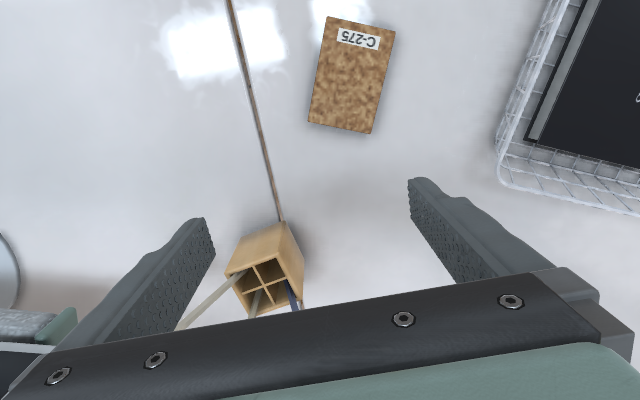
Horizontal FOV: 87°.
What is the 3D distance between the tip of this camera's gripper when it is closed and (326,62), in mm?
239

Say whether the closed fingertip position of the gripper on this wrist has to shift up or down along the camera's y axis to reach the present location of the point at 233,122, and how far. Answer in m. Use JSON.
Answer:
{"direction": "up", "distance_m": 0.101}

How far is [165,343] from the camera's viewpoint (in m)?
0.072

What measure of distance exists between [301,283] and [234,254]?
0.281 feet

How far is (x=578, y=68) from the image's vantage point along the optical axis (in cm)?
35.0

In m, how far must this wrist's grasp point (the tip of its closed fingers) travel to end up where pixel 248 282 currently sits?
0.233

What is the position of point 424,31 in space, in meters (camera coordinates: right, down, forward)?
(0.114, -0.183, 0.366)

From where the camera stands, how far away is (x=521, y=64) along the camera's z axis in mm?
379

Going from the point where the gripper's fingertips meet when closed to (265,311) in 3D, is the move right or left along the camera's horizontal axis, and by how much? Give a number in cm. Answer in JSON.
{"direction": "left", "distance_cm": 5.5}

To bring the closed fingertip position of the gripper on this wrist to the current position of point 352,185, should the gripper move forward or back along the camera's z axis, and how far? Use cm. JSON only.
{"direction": "forward", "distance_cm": 23.8}

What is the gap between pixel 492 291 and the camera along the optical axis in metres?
0.069

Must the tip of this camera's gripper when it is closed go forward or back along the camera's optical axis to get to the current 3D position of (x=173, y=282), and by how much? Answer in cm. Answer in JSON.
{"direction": "back", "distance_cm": 4.6}

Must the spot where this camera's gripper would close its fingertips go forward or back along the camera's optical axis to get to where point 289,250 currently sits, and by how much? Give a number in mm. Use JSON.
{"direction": "forward", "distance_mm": 213}

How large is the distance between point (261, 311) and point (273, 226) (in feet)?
0.344

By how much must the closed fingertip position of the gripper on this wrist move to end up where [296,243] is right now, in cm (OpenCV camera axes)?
(-2.5, 4.8, 26.1)

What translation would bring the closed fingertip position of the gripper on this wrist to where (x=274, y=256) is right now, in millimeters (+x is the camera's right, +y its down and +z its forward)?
(-42, 50, 170)

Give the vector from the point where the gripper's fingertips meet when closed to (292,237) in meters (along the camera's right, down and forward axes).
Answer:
(-0.029, 0.039, 0.252)

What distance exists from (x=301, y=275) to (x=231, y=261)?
85 millimetres

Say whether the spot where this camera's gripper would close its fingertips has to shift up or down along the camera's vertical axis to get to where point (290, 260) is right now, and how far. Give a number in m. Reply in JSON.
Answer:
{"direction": "down", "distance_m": 0.059}

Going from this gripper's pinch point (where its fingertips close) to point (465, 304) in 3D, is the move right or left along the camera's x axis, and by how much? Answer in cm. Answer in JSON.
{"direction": "right", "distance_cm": 3.5}
